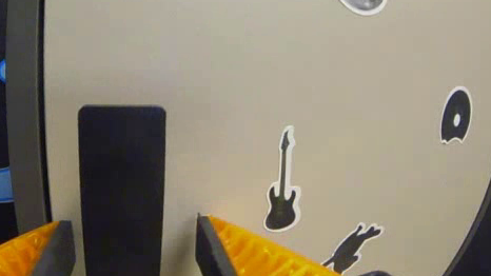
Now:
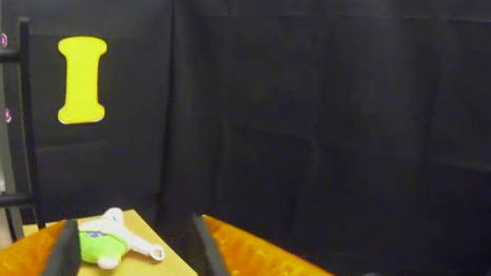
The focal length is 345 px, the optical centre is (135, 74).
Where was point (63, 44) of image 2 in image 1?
hidden
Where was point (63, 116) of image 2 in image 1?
hidden
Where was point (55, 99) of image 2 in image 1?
hidden
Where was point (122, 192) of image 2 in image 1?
hidden
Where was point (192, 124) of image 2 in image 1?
hidden
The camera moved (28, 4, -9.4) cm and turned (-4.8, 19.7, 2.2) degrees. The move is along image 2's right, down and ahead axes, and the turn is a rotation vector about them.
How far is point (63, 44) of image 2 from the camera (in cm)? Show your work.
In image 1: hidden, so can't triangulate
Depth by eye ≈ 110.9 cm
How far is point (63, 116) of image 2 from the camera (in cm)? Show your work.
In image 1: hidden, so can't triangulate
Depth by eye ≈ 113.5 cm
